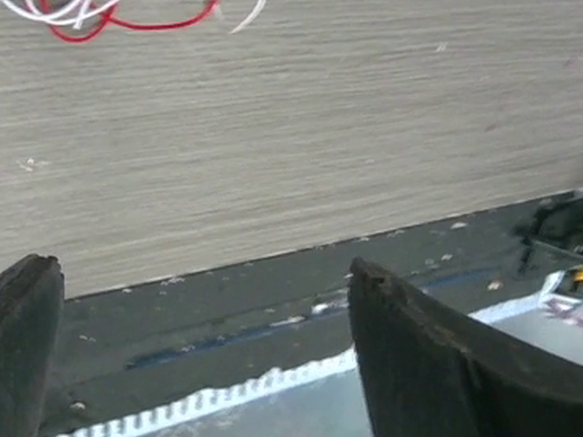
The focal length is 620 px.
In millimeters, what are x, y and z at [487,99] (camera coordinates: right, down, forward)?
(127, -78, 416)

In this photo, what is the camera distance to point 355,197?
39.8cm

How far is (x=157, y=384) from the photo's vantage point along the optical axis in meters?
0.387

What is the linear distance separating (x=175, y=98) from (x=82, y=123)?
4.6 centimetres

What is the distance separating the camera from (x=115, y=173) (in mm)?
296

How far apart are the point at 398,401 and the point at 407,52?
278 millimetres

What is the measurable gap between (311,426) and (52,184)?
12.66 inches

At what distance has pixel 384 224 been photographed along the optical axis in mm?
426

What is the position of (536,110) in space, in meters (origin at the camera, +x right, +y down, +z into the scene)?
(0.170, -0.076, 0.449)

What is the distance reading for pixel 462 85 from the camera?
39.6 cm

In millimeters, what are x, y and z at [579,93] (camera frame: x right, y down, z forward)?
(206, -91, 466)

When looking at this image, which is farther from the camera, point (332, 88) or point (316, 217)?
point (316, 217)

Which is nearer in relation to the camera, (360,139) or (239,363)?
(360,139)

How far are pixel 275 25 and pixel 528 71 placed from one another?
204 mm

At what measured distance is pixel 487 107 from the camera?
0.420 metres

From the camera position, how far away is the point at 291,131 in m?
0.341

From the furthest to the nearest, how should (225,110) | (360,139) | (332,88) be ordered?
(360,139)
(332,88)
(225,110)

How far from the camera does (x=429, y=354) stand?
9.9 cm

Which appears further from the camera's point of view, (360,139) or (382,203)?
(382,203)

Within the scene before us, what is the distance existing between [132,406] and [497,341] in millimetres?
332

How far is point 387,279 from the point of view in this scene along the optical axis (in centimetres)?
12.6

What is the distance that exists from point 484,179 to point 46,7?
331mm

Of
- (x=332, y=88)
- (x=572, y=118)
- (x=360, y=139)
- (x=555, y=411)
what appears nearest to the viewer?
(x=555, y=411)
